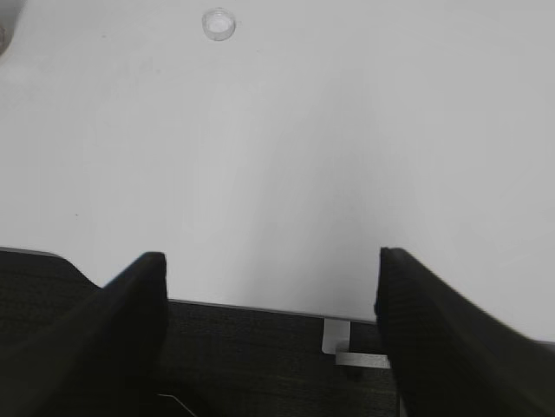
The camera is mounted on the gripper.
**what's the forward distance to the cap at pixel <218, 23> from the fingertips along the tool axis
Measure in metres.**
Approx. 0.340 metres

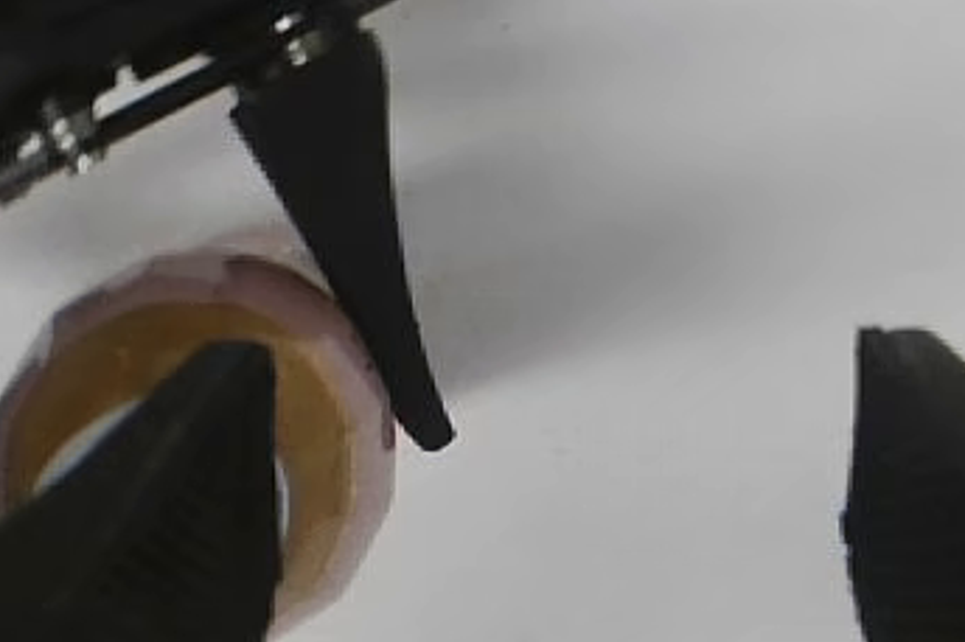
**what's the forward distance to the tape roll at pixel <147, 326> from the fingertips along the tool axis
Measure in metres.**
Approx. 0.086 metres

